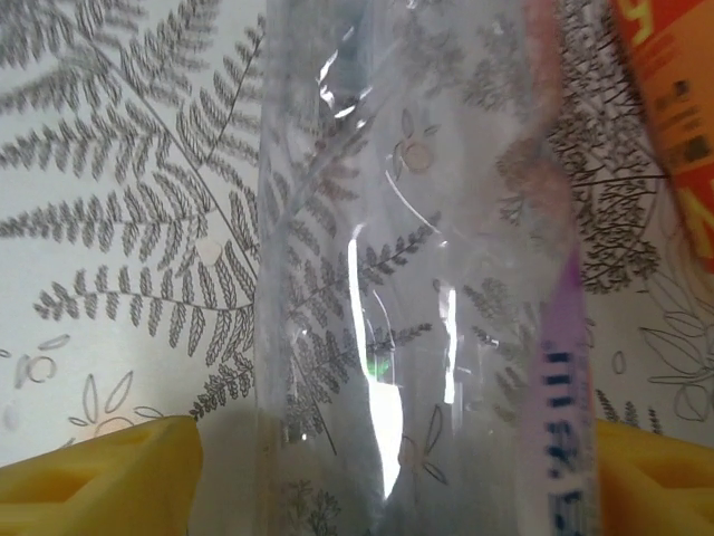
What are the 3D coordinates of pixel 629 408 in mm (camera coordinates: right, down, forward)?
(66, 34, 106)

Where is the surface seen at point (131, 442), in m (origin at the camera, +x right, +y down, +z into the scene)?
(-0.042, 0.032, 0.078)

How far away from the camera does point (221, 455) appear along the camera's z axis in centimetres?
10.0

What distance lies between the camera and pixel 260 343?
0.340 ft

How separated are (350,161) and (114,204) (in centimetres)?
6.0

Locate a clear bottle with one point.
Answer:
(424, 279)

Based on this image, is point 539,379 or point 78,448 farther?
point 539,379

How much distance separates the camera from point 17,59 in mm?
111

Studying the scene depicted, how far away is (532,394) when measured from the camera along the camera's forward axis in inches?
4.12

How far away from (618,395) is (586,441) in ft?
0.130

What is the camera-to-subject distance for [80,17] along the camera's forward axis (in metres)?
0.114

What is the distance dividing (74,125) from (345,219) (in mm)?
73

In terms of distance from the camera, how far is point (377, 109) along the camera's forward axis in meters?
0.114

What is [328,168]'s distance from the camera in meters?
0.111

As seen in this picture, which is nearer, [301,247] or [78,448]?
[78,448]

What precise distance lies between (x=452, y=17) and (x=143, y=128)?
3.45 inches

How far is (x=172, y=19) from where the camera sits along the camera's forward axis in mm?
115
